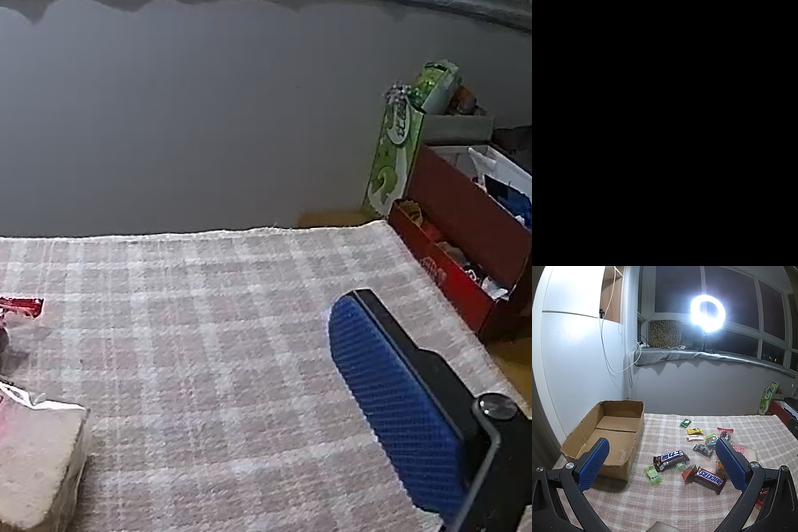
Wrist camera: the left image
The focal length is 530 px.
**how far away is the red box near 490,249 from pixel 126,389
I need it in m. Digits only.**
0.633

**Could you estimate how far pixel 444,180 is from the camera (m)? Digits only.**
0.852

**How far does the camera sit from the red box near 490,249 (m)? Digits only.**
0.773

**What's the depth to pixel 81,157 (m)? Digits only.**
0.804

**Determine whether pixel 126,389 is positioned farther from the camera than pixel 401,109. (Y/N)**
N.

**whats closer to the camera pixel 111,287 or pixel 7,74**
pixel 111,287

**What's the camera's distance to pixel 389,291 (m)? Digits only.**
0.442

